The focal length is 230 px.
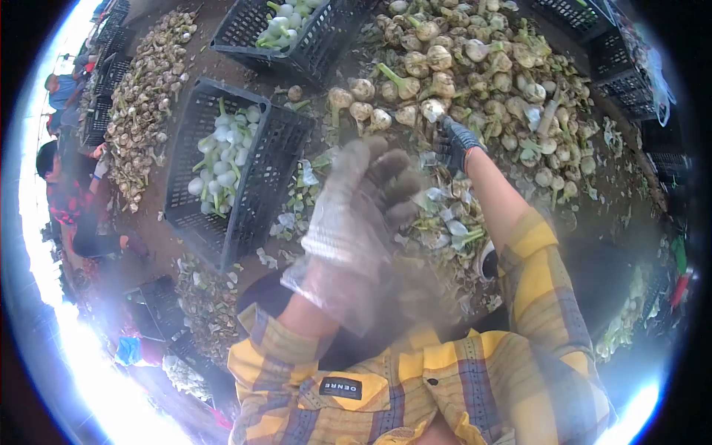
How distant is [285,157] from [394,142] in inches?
11.32

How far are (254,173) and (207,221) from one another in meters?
0.32

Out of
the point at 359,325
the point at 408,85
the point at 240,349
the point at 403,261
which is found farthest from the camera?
the point at 403,261

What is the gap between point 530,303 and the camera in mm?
183

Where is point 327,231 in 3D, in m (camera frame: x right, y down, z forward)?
(-0.021, 0.009, 0.174)

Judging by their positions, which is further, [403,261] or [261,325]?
[403,261]

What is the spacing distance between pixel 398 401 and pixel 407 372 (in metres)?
0.04

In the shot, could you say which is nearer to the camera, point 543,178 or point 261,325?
point 261,325

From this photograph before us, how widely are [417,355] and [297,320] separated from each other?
0.17 meters

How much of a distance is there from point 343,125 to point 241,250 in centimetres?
44.0

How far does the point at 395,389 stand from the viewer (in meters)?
0.21

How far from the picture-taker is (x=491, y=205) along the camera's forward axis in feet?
0.96

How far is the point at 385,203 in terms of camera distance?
229 millimetres

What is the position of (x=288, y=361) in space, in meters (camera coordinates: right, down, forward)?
(-0.073, 0.158, 0.213)

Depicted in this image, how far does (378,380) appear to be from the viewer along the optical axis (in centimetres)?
22.0

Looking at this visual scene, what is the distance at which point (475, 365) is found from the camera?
0.19m

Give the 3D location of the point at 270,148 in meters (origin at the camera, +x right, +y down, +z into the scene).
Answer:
(-0.188, -0.163, 0.475)

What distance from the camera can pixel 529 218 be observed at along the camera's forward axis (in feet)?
0.76

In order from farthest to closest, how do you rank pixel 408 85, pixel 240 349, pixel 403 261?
pixel 403 261 > pixel 408 85 > pixel 240 349

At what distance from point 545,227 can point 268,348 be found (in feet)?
1.20

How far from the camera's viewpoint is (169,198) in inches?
20.46

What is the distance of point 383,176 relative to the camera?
0.23 metres
